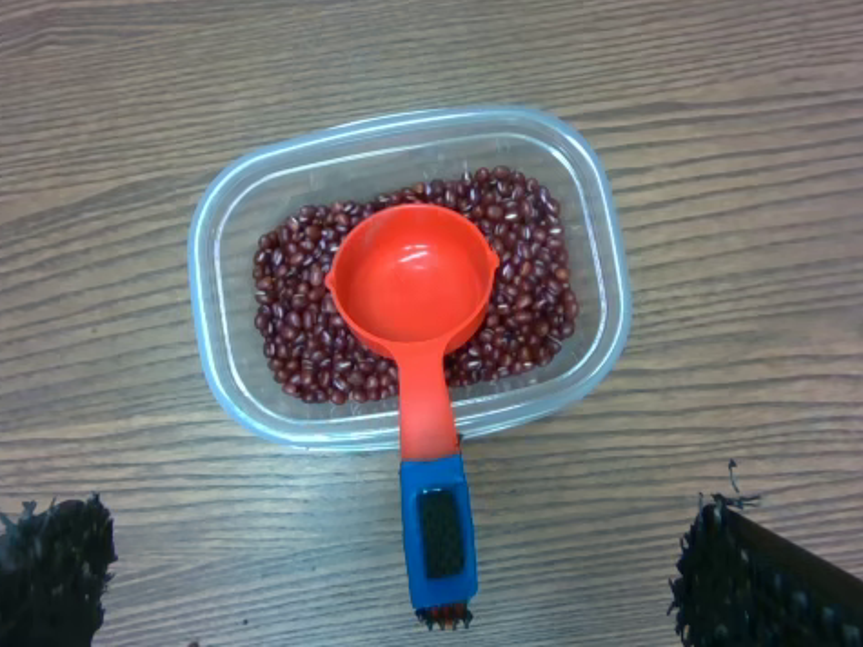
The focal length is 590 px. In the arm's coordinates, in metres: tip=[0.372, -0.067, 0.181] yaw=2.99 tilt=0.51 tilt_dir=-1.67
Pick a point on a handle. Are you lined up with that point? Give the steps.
Handle: pixel (427, 409)
Where the gripper would land: (414, 446)
Offset right in the picture ≈ 0.004 m
Offset up in the picture ≈ 0.012 m
Picture right, in the arm's axes = (cos(yaw), sin(yaw)) = (cos(2.99), sin(2.99)) = (-0.989, 0.151)
Picture up, in the arm's axes = (-sin(yaw), cos(yaw)) = (-0.151, -0.989)
Move = offset right × picture right + offset up × picture up = 0.004 × (-0.989, 0.151) + 0.012 × (-0.151, -0.989) = (-0.006, -0.011) m
Goal = tip + move = (0.372, -0.067) + (-0.006, -0.011) = (0.366, -0.078) m
Length of the move = √((-0.006)² + (-0.011)²) = 0.013 m
Lined up (within 0.02 m)? 0.013 < 0.02, so yes
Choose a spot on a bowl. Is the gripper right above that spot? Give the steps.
Bowl: pixel (349, 162)
Where the gripper would land: (414, 446)
Offset right in the picture ≈ -0.025 m
Offset up in the picture ≈ 0.106 m
Picture right, in the arm's axes = (cos(yaw), sin(yaw)) = (cos(2.99), sin(2.99)) = (-0.989, 0.151)
Picture up, in the arm's axes = (-sin(yaw), cos(yaw)) = (-0.151, -0.989)
Move = offset right × picture right + offset up × picture up = -0.025 × (-0.989, 0.151) + 0.106 × (-0.151, -0.989) = (0.009, -0.109) m
Goal = tip + move = (0.372, -0.067) + (0.009, -0.109) = (0.381, -0.176) m
Length of the move = √(0.009² + (-0.109)²) = 0.109 m
Lined up (within 0.02 m)? 0.109 ≥ 0.02, so no
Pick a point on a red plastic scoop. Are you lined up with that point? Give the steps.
Red plastic scoop: pixel (411, 277)
Where the gripper would land: (414, 446)
Offset right in the picture ≈ -0.002 m
Offset up in the picture ≈ 0.065 m
Picture right, in the arm's axes = (cos(yaw), sin(yaw)) = (cos(2.99), sin(2.99)) = (-0.989, 0.151)
Picture up, in the arm's axes = (-sin(yaw), cos(yaw)) = (-0.151, -0.989)
Move = offset right × picture right + offset up × picture up = -0.002 × (-0.989, 0.151) + 0.065 × (-0.151, -0.989) = (-0.008, -0.065) m
Goal = tip + move = (0.372, -0.067) + (-0.008, -0.065) = (0.364, -0.132) m
Length of the move = √((-0.008)² + (-0.065)²) = 0.065 m
Lined up (within 0.02 m)? 0.065 ≥ 0.02, so no
